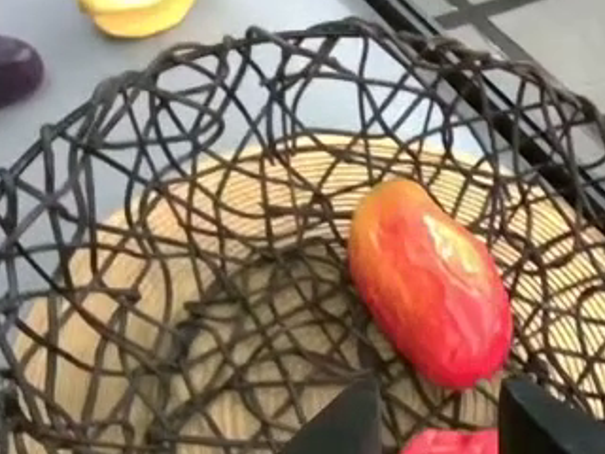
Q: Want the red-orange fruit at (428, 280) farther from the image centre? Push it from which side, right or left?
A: Left.
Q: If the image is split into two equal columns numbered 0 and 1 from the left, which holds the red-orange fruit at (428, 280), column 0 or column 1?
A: Column 1.
